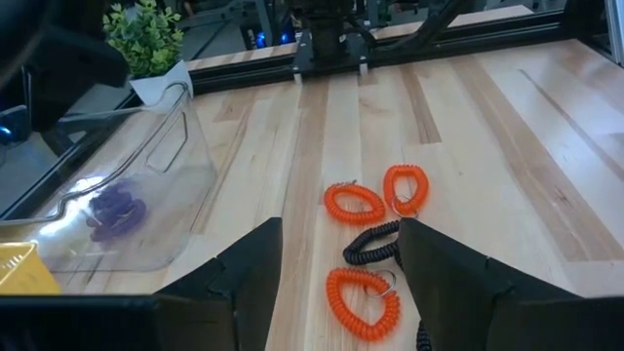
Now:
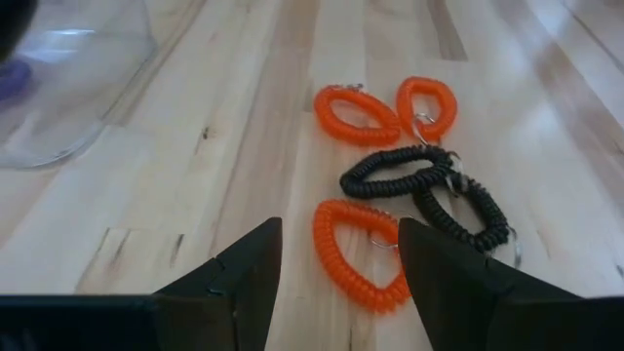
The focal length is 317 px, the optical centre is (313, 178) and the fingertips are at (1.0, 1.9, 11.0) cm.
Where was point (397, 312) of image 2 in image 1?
[384, 341]
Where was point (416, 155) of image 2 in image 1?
[397, 227]
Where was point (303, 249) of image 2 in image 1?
[320, 305]
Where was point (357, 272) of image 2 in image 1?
[355, 315]
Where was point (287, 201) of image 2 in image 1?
[309, 273]
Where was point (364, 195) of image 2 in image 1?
[359, 262]
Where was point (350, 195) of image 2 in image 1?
[350, 263]
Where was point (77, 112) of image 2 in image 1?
[174, 229]
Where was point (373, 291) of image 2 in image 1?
[366, 327]
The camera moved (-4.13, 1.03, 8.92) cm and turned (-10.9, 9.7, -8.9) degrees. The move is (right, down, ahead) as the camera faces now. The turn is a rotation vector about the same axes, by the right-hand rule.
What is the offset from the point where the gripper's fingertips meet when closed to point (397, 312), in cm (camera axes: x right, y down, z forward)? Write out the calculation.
In image 1: (384, 341)
Lens distortion: small
Corrected for the turn = (384, 341) rotated by (10.9, -9.7, 8.9) degrees = (307, 273)
Parallax in x = 307 - 397 = -90 px
Pixels from centre = 307 - 313 = -6 px
Depth = (focal length * move right - pixels from centre * move ahead) / parallax = (317 * (-4.13) - (-6) * 8.92) / (-90) = (-1309.21 - (-53.52)) / (-90) = -1255.69 / (-90) = 14.0 cm
Right of the camera = (x - centre x) * depth / focal length = (397 - 313) * 14.0 / 317 = 3.7 cm
Down from the camera = (y - centre y) * depth / focal length = (312 - 178) * 14.0 / 317 = 5.9 cm
From the fingertips = (right, down, depth) - fingertips = (3.7, 5.9, 14.0) - (1.0, 1.9, 11.0) = (2.7, 4.0, 3.0) cm
Would closing now pinch that exact spot? no
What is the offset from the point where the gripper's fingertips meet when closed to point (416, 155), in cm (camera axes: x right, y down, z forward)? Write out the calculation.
In image 1: (397, 227)
Lens distortion: small
Corrected for the turn = (397, 227) rotated by (10.9, -9.7, 8.9) degrees = (337, 174)
Parallax in x = 337 - 416 = -79 px
Pixels from centre = 337 - 313 = 24 px
Depth = (focal length * move right - pixels from centre * move ahead) / parallax = (317 * (-4.13) - 24 * 8.92) / (-79) = (-1309.21 - 214.08) / (-79) = -1523.29 / (-79) = 19.3 cm
Right of the camera = (x - centre x) * depth / focal length = (416 - 313) * 19.3 / 317 = 6.3 cm
Down from the camera = (y - centre y) * depth / focal length = (155 - 178) * 19.3 / 317 = -1.4 cm
From the fingertips = (right, down, depth) - fingertips = (6.3, -1.4, 19.3) - (1.0, 1.9, 11.0) = (5.3, -3.3, 8.3) cm
Would closing now pinch that exact spot? no
